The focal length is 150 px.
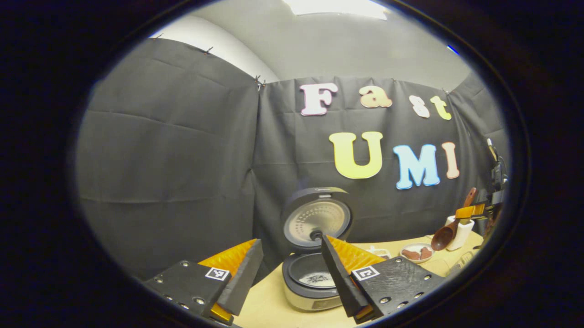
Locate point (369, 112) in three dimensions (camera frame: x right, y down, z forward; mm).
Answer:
(556, -427, 882)

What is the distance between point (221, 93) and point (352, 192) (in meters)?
1.140

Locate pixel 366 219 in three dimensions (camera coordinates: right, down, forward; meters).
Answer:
(0.462, 0.389, 0.766)

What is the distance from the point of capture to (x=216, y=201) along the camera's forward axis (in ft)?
2.340

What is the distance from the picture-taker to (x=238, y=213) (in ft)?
2.748

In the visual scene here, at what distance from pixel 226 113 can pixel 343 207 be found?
923mm

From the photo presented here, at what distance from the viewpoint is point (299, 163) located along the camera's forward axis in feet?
3.140

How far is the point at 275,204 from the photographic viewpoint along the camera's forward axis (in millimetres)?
947

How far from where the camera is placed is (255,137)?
42.81 inches

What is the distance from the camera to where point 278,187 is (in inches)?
37.63

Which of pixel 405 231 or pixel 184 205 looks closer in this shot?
pixel 184 205

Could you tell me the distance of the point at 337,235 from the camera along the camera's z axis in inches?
17.65

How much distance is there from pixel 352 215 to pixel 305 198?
0.182 m

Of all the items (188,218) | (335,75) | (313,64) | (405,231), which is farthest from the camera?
(313,64)

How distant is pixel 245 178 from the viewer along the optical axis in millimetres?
961

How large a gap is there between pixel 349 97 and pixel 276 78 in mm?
2360

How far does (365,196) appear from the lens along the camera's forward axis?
2.601ft

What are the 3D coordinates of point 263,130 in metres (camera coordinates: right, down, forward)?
(-0.216, -0.301, 1.076)

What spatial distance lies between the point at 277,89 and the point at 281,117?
377 mm

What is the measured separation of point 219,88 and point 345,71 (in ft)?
8.137

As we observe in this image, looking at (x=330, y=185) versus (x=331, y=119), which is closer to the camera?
(x=330, y=185)

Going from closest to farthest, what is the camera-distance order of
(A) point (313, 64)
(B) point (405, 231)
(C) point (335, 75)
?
(B) point (405, 231) < (C) point (335, 75) < (A) point (313, 64)

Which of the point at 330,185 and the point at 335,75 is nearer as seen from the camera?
the point at 330,185
